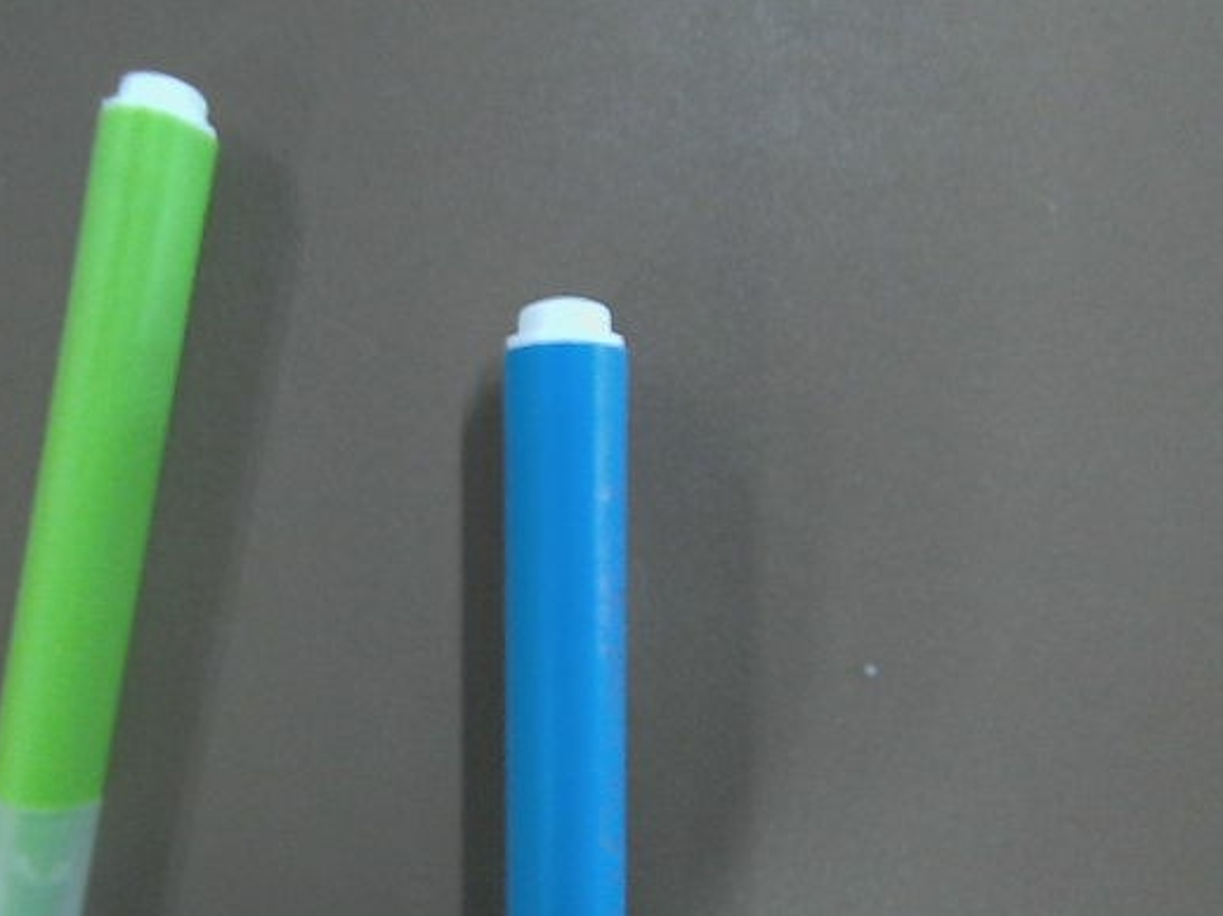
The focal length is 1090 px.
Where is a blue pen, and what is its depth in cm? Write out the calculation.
Pixel: (565, 364)
Edges: (508, 685), (624, 685)
Span in the image = 624 - 508 = 116 px
True span ≈ 1.6 cm
Distance = focal length × true span / span in the image = 1090 × 1.6 / 116 = 15.0 cm
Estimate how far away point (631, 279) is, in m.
0.174
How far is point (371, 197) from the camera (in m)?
0.174
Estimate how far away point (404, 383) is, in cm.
17.4
